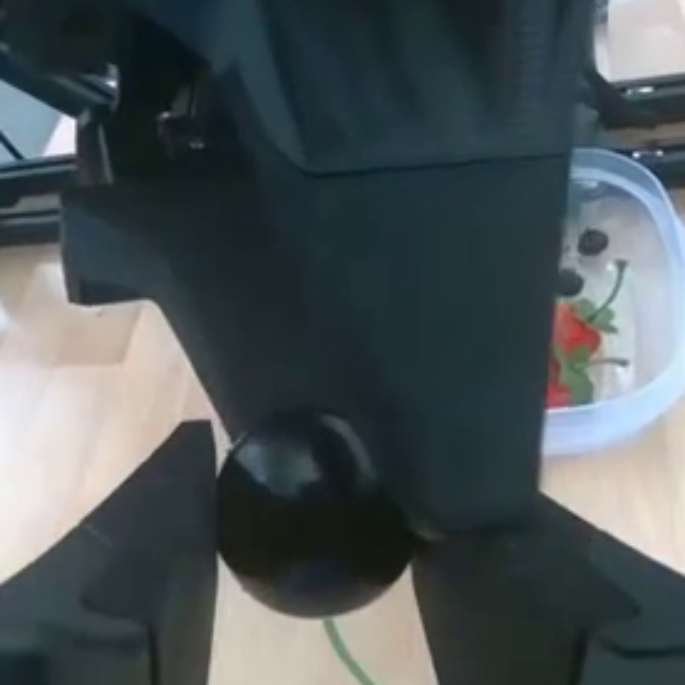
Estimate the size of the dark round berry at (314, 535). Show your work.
Physical size ≈ 2.3 cm
Opposite edges: (249, 432), (359, 606)
Size in the image = √((359 - 249)² + (606 - 432)²) = 206 px
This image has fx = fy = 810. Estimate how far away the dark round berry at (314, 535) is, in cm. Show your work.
Depth = focal length × physical size / size in the image = 810 × 2.3 / 206 = 9.0 cm
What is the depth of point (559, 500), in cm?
35.6
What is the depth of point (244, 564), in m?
0.089
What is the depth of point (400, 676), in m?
0.329
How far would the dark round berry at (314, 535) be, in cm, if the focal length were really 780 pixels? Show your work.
Depth = focal length × physical size / size in the image = 780 × 2.3 / 206 = 8.7 cm
